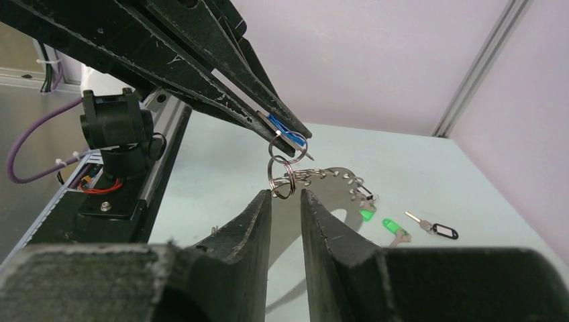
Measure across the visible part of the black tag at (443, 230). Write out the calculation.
Physical span ≈ 4.7 cm
Opposite edges: (432, 227), (458, 235)
Span in pixels = √((458 - 432)² + (235 - 227)²) = 27 px
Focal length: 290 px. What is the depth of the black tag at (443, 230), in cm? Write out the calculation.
Distance from the camera = focal length · physical span / span in pixels = 290 · 4.7 / 27 = 50.5 cm
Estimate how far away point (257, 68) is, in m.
0.16
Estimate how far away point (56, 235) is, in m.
0.38
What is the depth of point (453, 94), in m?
0.79
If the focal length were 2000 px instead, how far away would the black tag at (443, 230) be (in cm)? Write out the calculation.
Distance from the camera = focal length · physical span / span in pixels = 2000 · 4.7 / 27 = 348.1 cm
